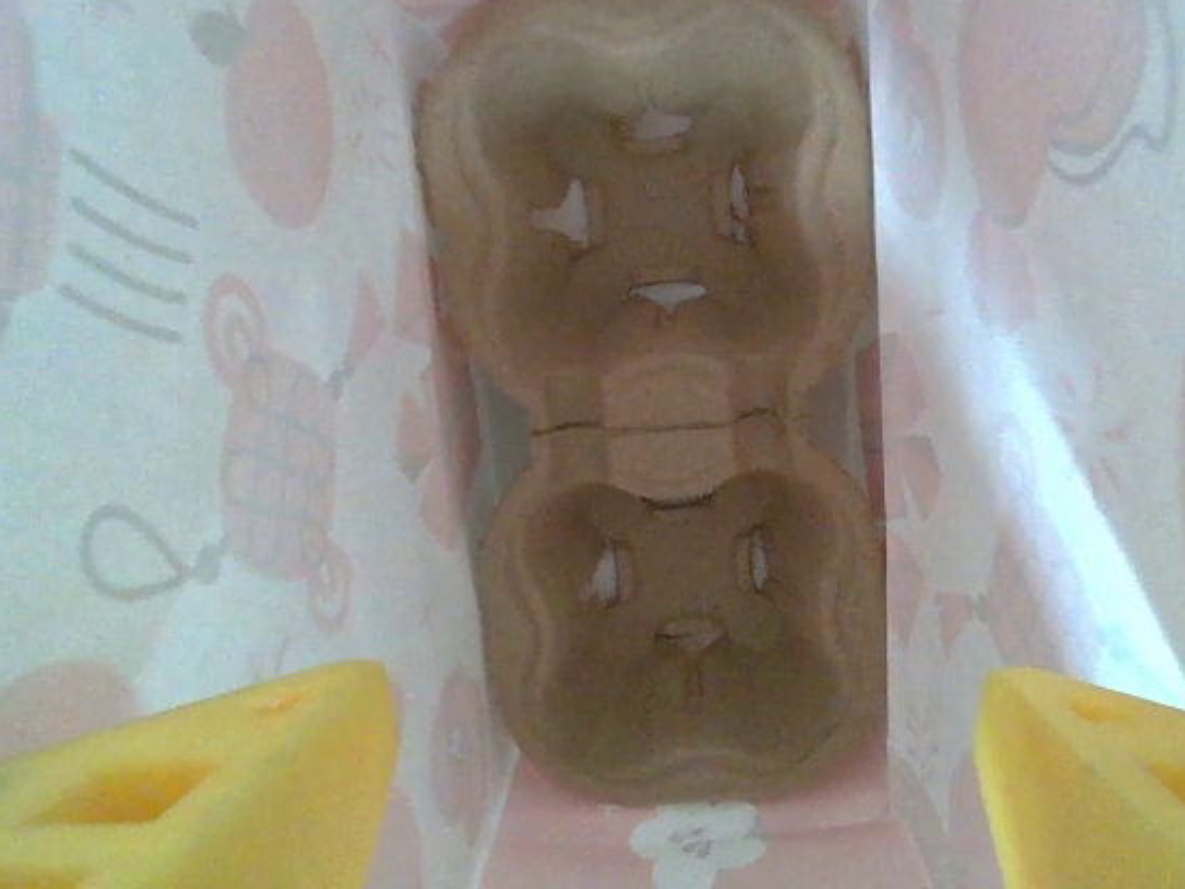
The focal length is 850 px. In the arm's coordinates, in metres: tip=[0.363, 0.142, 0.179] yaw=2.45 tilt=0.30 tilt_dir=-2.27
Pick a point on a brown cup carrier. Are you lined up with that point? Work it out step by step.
Brown cup carrier: pixel (649, 398)
Spot straight below the gripper: (686, 463)
Gap right in the image ≈ -0.010 m
Gap up in the image ≈ 0.017 m
Image right, in the arm's axes = (cos(yaw), sin(yaw)) = (cos(2.45), sin(2.45)) = (-0.770, 0.638)
Image up, in the arm's axes = (-sin(yaw), cos(yaw)) = (-0.638, -0.770)
Move = gap right × image right + gap up × image up = -0.010 × (-0.770, 0.638) + 0.017 × (-0.638, -0.770) = (-0.003, -0.019) m
New position = tip + move = (0.363, 0.142) + (-0.003, -0.019) = (0.360, 0.123) m
Length of the move = √((-0.003)² + (-0.019)²) = 0.019 m
Lined up (within 0.02 m)? 0.019 < 0.02, so yes
